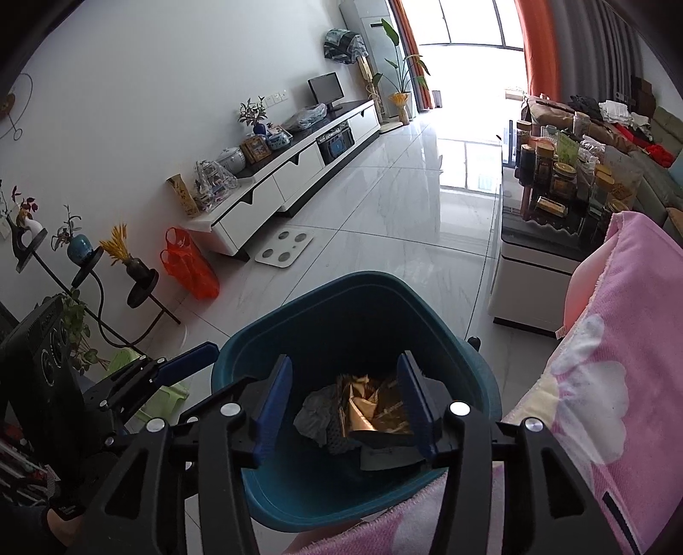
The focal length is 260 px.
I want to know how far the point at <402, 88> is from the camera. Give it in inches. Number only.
90.9
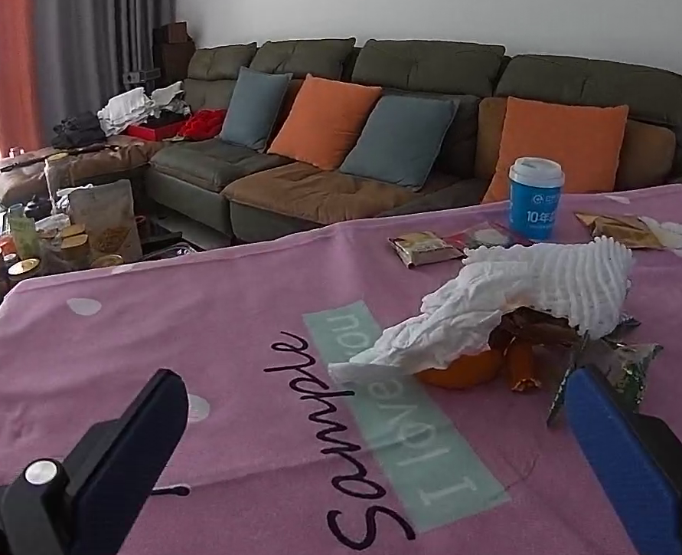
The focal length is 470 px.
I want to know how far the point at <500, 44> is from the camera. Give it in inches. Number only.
65.8
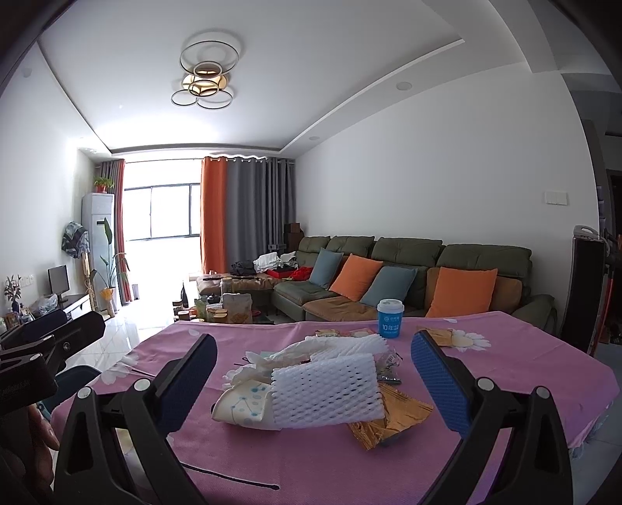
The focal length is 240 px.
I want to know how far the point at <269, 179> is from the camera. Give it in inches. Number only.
154.7
